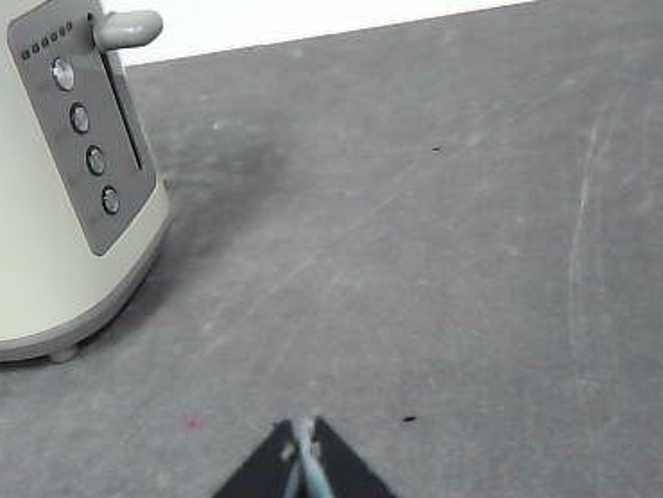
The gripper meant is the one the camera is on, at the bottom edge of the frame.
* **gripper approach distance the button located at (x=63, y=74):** 26.3 centimeters.
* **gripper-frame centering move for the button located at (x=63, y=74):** Left 10.6 centimeters, up 2.9 centimeters.
